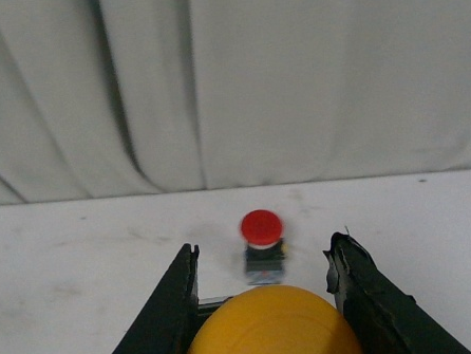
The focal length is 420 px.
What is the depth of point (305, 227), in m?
0.454
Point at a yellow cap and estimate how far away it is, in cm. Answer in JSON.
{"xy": [276, 350], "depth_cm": 7.3}
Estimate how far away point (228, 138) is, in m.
0.427
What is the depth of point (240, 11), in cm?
31.7
